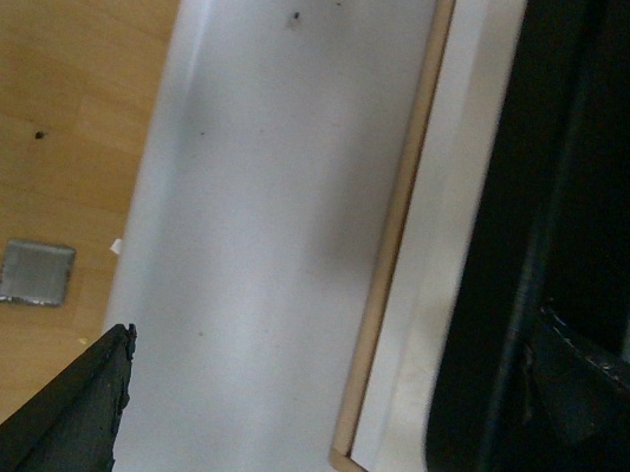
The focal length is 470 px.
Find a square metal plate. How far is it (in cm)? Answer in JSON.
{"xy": [34, 275], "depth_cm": 86.1}
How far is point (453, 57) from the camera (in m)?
0.292
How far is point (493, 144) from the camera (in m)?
0.102
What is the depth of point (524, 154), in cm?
9.6
